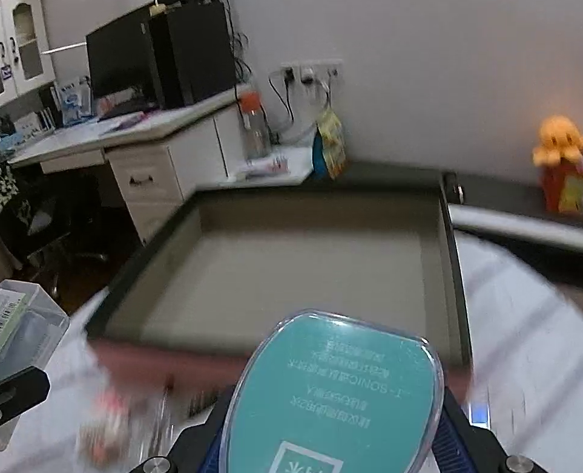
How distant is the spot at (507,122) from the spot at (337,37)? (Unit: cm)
65.1 cm
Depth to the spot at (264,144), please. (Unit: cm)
143.2 cm
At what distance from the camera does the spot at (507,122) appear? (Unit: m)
1.076 m
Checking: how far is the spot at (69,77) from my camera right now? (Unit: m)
1.867 m
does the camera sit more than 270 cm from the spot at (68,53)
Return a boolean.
false
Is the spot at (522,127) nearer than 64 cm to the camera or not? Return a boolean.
false
